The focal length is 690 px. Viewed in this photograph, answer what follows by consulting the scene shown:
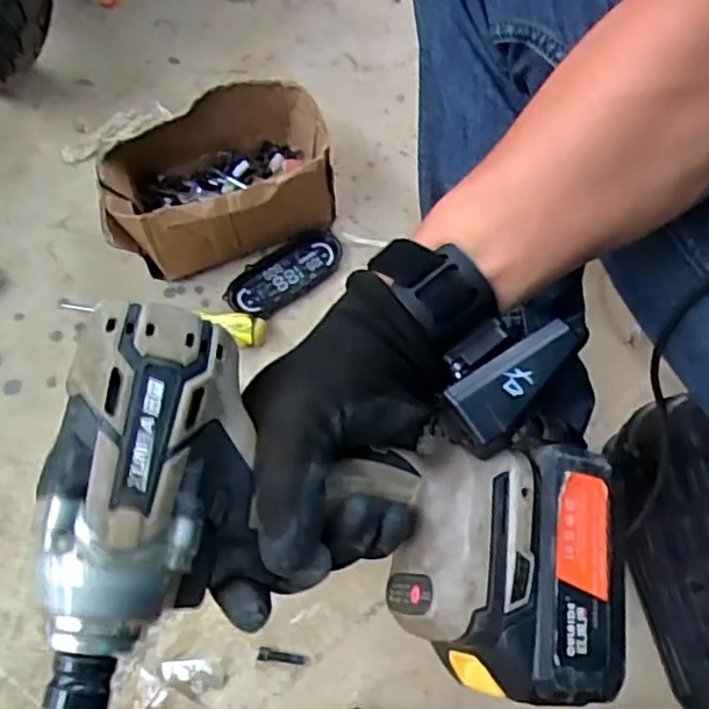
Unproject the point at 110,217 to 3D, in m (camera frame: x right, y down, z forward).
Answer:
(-0.223, -0.125, 0.631)

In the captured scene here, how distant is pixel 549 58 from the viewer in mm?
360

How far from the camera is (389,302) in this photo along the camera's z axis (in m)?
0.300

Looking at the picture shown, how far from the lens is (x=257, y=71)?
0.838 m

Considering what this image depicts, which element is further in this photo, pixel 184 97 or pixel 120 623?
pixel 184 97

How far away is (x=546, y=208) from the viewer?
296 mm

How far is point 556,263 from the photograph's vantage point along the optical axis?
1.009 feet

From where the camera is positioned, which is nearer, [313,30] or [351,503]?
[351,503]

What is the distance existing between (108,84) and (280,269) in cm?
33.2

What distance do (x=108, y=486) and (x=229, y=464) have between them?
0.049 meters

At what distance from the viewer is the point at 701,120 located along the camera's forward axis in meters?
0.287

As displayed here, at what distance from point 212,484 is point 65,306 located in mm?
496

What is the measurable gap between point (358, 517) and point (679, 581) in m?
0.345

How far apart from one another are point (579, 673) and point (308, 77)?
27.99 inches

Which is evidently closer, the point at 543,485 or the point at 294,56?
the point at 543,485

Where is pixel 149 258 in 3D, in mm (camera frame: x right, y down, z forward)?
(-200, -94, 675)

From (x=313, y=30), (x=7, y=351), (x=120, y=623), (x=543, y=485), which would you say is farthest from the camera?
(x=313, y=30)

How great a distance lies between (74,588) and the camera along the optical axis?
0.769 feet

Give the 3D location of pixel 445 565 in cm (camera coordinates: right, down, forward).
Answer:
(3.9, 8.9, 29.2)

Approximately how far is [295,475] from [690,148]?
21.5 cm

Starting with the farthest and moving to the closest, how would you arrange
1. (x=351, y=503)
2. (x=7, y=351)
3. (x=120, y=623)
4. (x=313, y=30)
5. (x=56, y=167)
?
(x=313, y=30), (x=56, y=167), (x=7, y=351), (x=351, y=503), (x=120, y=623)

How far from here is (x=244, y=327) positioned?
2.172 feet

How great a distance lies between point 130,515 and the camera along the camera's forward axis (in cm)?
23.9
